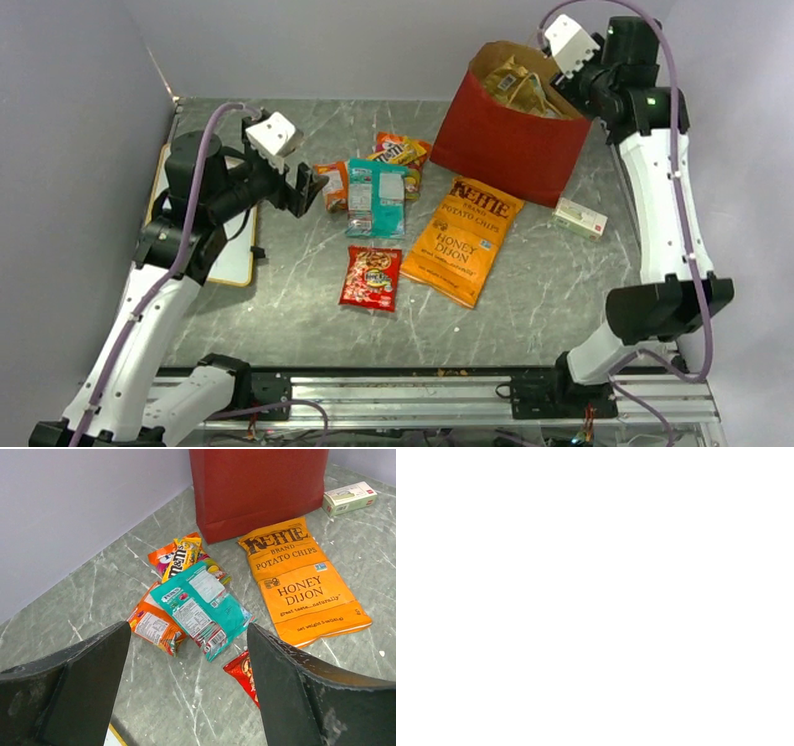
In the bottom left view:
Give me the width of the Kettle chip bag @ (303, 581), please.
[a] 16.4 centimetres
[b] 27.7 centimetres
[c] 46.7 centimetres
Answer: [a]
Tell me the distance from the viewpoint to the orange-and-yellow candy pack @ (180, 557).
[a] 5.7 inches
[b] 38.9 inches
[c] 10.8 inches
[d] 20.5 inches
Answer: [d]
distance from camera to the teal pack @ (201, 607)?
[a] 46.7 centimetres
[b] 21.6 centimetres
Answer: [a]
